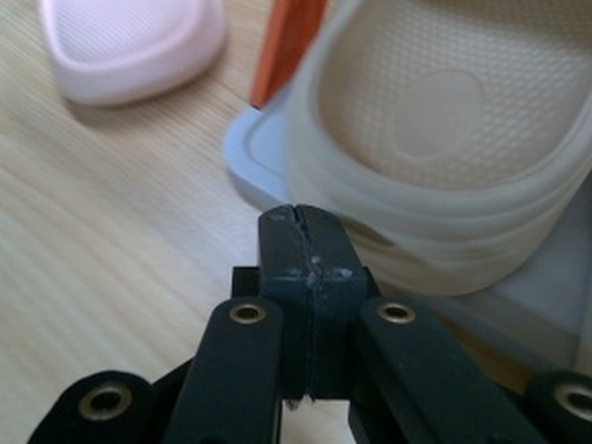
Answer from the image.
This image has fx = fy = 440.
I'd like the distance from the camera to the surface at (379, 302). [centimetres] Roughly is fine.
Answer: 8 centimetres
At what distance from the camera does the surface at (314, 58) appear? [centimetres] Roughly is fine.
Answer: 12 centimetres
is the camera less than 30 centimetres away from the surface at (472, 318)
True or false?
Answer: True
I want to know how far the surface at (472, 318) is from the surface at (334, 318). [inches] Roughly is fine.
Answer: 3 inches
